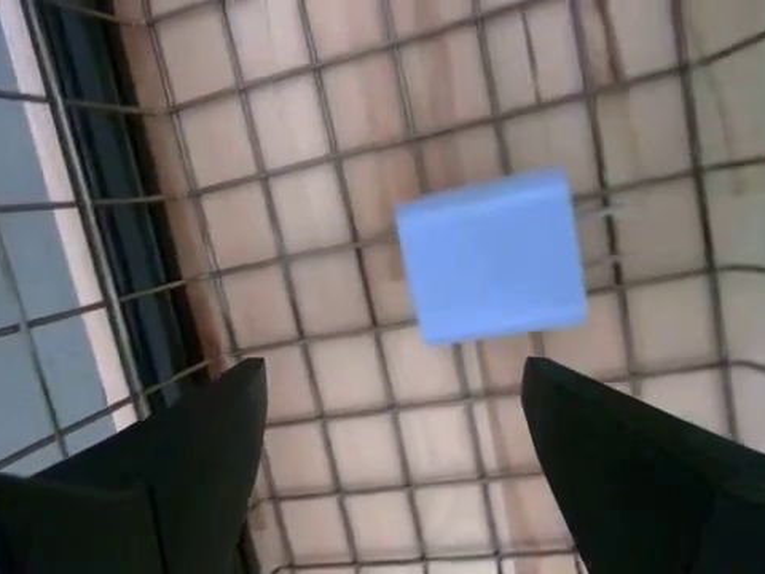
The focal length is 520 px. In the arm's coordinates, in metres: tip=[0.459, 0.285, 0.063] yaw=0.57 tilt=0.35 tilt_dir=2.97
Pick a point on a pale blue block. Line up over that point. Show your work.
Pale blue block: at (488, 238)
Where the gripper would land: (423, 344)
Gap right in the image ≈ 0.017 m
Gap up in the image ≈ 0.030 m
Image right, in the arm's axes = (cos(yaw), sin(yaw)) = (cos(0.57), sin(0.57)) = (0.842, 0.540)
Image up, in the arm's axes = (-sin(yaw), cos(yaw)) = (-0.540, 0.842)
Move = gap right · image right + gap up · image up = 0.017 · (0.842, 0.540) + 0.030 · (-0.540, 0.842) = (-0.002, 0.034) m
Goal = tip + move = (0.459, 0.285) + (-0.002, 0.034) = (0.457, 0.319) m
Length of the move = √((-0.002)² + 0.034²) = 0.034 m
Already lined up (within 0.02 m)? 0.034 ≥ 0.02, so no
